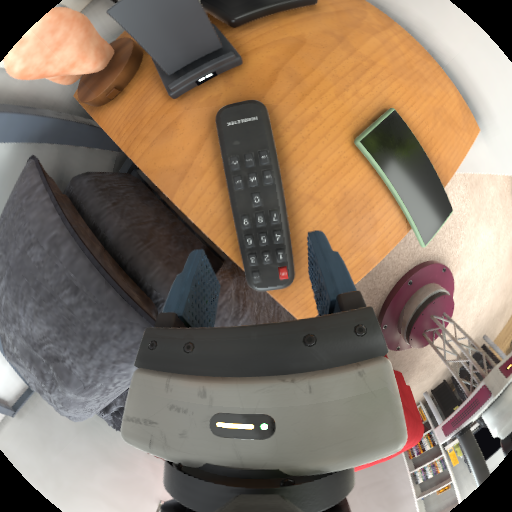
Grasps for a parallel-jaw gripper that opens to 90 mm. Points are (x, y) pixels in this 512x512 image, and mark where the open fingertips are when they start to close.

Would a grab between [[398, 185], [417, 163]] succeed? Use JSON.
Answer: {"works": false, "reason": "too_narrow"}

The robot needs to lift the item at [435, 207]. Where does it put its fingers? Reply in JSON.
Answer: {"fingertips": [[387, 205], [430, 156]]}

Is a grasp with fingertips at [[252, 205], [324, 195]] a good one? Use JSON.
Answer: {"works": false, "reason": "finger_hits_object"}

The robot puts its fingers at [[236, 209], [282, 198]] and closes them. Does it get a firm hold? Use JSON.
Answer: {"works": false, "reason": "too_narrow"}

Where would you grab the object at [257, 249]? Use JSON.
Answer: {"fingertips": [[220, 202], [296, 189]]}

